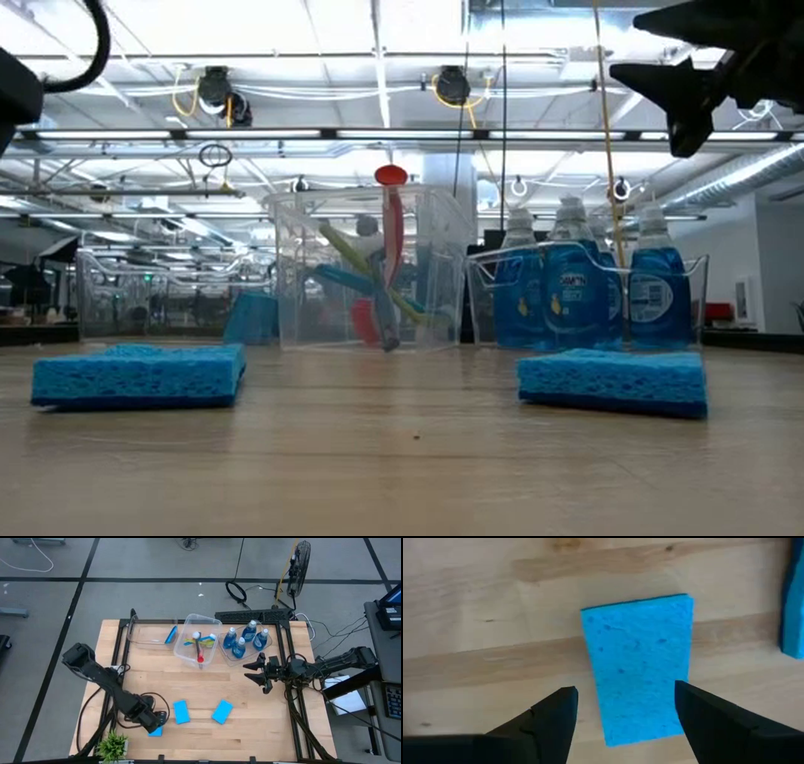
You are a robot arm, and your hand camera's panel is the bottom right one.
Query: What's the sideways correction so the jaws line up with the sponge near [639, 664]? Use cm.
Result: 1.1 centimeters to the right
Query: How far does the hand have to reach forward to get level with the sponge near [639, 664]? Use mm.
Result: 18 millimeters
